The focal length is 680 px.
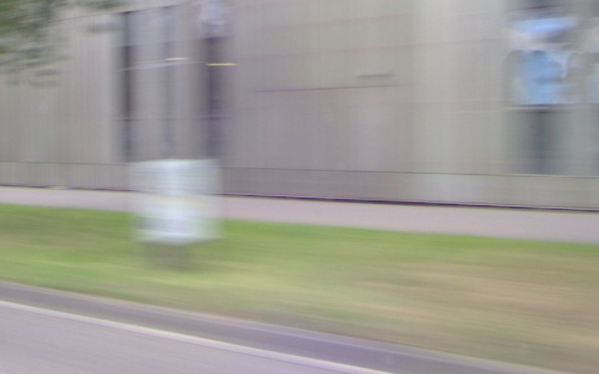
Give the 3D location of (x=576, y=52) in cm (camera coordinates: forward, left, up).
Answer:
(1166, -470, 221)

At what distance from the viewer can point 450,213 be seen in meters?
12.0

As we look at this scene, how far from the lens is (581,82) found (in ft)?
38.3

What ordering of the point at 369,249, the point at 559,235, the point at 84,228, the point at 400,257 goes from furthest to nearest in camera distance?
the point at 84,228 → the point at 559,235 → the point at 369,249 → the point at 400,257

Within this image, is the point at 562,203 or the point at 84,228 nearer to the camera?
the point at 84,228

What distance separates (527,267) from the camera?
25.2ft

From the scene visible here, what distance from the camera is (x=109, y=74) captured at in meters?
17.1

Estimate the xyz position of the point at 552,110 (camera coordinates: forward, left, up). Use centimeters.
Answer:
(1195, -437, 129)

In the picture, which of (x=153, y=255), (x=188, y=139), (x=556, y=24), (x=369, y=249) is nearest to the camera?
(x=153, y=255)

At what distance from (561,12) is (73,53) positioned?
12.0 m

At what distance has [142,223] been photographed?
1118 centimetres

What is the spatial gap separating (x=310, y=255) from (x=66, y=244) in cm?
363

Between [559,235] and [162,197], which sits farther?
[559,235]

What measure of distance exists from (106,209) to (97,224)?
122 centimetres

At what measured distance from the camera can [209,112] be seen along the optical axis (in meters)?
15.9

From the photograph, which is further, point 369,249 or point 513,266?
point 369,249

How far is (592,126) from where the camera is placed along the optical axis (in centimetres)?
1167

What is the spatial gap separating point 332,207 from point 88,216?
14.9 ft

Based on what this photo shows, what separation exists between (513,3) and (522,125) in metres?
2.08

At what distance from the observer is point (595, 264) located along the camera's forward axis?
25.7ft

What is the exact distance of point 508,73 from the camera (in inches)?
483

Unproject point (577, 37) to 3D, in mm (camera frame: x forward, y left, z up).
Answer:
(11624, -4696, 2438)

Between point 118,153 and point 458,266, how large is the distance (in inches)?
447
